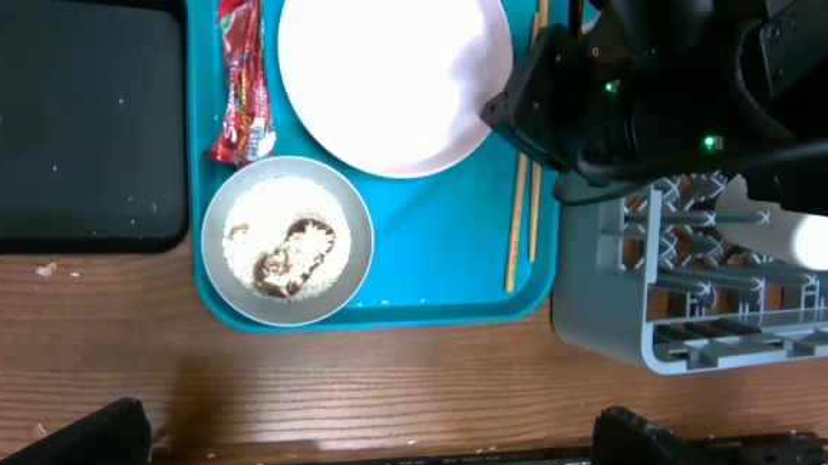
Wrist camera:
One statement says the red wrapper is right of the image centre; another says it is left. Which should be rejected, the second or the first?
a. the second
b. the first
b
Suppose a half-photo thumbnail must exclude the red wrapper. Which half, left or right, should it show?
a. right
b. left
a
